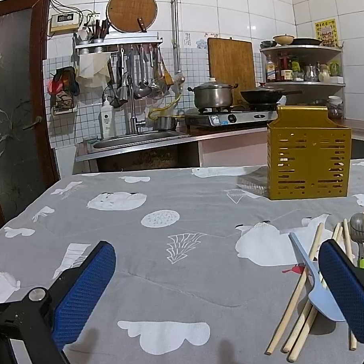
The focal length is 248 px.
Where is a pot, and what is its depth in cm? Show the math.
Location: (214, 95)
Endpoints: (194, 95), (232, 92)
Apparent span = sqrt((232 - 194)^2 + (95 - 92)^2) = 38 px
Real span ≈ 23.9 cm
Distance from the camera = focal length * real span / apparent span = 248 * 23.9 / 38 = 156.0 cm
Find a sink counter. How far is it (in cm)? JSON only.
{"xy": [135, 143], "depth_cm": 110.0}
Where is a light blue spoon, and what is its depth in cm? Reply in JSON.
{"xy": [315, 288], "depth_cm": 19.7}
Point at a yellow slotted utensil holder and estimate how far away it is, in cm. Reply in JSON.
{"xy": [309, 163], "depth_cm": 41.1}
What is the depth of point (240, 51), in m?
1.871
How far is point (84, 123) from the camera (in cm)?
143.4
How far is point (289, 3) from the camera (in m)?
2.057
